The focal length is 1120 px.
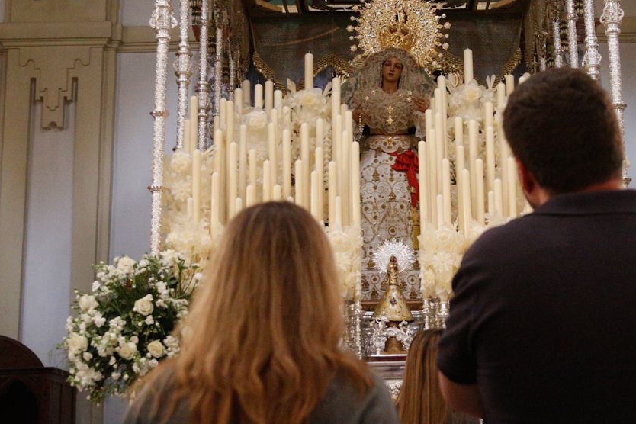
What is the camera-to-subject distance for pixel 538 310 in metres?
1.94

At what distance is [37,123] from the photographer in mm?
9878

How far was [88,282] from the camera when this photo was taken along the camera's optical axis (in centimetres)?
938

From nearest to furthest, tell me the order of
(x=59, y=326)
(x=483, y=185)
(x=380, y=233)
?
(x=483, y=185)
(x=380, y=233)
(x=59, y=326)

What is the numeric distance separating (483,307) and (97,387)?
3259mm

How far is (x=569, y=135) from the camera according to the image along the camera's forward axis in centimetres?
210

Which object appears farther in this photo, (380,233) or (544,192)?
(380,233)

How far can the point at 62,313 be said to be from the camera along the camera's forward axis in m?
9.44

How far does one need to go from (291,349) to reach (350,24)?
8.31 metres

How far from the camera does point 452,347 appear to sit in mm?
2067

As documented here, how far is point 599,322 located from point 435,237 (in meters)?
3.98

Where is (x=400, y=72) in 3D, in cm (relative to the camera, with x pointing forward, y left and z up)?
(808, -60, 101)

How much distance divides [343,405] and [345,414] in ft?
0.05

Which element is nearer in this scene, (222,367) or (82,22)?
(222,367)

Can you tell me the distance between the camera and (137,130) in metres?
9.87

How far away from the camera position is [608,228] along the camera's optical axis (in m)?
1.98

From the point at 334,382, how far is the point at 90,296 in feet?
10.0

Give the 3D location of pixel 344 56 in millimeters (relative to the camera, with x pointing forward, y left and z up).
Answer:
(10080, -239, 1396)

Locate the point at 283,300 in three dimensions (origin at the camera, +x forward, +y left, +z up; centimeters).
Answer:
(197, 6, -16)

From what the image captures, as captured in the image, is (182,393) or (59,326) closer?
(182,393)

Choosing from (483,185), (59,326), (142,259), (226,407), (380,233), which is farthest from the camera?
(59,326)

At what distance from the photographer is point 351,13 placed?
10.1m

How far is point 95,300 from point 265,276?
3.04 m
